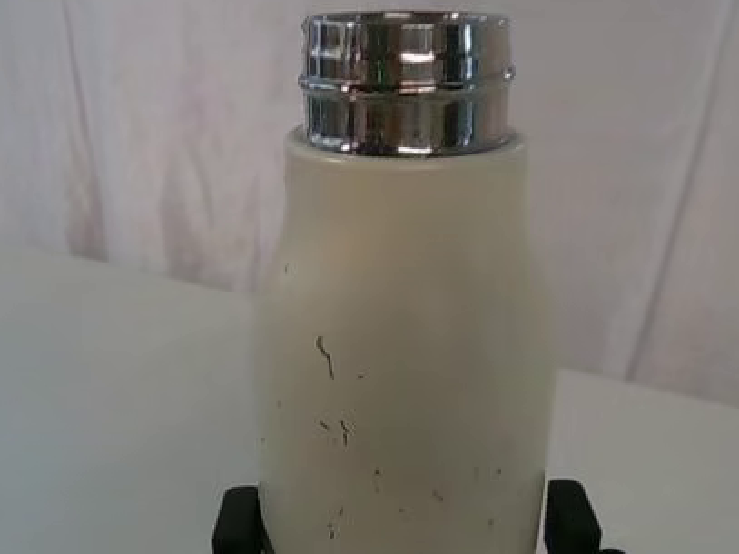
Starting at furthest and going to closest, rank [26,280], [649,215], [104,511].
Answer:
[26,280] > [649,215] > [104,511]

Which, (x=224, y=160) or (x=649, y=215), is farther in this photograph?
(x=224, y=160)

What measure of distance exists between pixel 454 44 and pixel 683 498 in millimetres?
303

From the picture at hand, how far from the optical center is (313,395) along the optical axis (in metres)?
0.130

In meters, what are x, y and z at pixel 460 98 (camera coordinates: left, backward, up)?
(-0.014, -0.113, 0.028)

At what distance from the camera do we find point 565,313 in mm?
500

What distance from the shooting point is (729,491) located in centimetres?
34.4

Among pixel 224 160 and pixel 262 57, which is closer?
pixel 262 57

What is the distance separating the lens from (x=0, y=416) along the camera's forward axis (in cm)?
42.0

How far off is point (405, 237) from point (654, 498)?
0.931ft

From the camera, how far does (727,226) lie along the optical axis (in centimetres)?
43.1

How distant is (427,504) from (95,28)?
621 mm

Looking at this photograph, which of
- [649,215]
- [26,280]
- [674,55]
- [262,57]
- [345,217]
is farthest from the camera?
[26,280]

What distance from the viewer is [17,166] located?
2.466 feet

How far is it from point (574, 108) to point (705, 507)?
247 millimetres

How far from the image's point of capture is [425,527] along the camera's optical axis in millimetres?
135

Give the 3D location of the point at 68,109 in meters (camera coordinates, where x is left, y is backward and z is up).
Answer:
(0.290, -0.687, 0.161)

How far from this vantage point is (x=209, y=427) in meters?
0.405

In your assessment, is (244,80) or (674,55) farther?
(244,80)

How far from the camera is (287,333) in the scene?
5.11 inches

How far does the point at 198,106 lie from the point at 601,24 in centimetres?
33.8

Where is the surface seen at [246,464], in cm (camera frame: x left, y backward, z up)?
(6.4, -37.4, -9.8)

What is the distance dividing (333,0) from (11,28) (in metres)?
0.365
